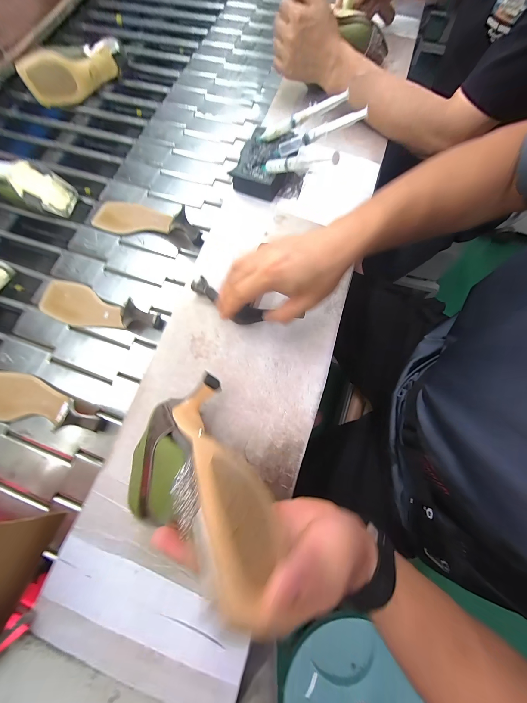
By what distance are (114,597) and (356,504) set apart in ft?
1.172

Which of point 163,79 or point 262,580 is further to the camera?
point 163,79

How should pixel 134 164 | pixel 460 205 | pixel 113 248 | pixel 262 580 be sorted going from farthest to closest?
pixel 134 164, pixel 113 248, pixel 460 205, pixel 262 580

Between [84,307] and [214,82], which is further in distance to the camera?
[214,82]

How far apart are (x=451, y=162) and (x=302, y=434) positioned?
35.9cm

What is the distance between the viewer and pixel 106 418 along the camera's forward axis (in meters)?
0.394

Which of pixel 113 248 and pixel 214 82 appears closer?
pixel 113 248

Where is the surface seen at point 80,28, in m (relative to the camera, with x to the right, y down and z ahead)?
(-0.560, -0.990, 0.751)

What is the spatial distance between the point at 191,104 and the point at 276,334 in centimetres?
67.1

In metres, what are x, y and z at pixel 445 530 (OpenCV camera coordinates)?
(0.238, 0.234, 0.320)

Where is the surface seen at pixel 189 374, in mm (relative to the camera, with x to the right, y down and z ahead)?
(-108, 33, 355)

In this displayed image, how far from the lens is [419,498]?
35.7 cm

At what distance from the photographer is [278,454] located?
32.0 centimetres

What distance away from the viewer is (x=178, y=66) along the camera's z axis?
659 mm

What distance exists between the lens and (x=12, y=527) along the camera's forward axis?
0.259 meters

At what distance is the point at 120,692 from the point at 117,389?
33.9cm

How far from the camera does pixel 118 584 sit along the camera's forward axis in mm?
282

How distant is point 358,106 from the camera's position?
17.69 inches

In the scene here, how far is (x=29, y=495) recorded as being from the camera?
0.366m

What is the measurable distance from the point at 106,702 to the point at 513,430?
1.502 ft

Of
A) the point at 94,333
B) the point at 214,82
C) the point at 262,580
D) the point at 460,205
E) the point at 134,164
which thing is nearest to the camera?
the point at 262,580

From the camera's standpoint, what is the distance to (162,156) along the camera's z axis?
55.9cm

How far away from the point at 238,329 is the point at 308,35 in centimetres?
51.0
